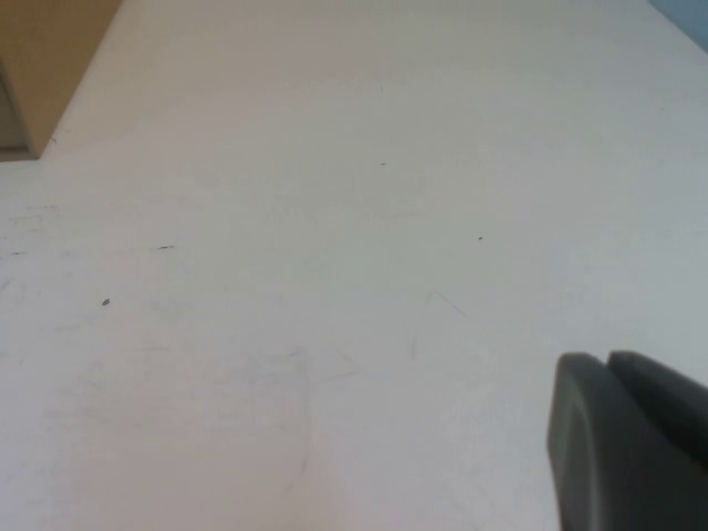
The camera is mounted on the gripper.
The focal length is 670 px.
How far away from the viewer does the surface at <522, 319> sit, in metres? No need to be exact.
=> 0.32
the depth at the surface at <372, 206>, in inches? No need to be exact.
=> 15
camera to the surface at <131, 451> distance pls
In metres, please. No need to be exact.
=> 0.27
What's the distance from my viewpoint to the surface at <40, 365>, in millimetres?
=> 304
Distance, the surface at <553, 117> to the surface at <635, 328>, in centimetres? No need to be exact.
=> 20
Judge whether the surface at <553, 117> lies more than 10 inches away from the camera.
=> Yes
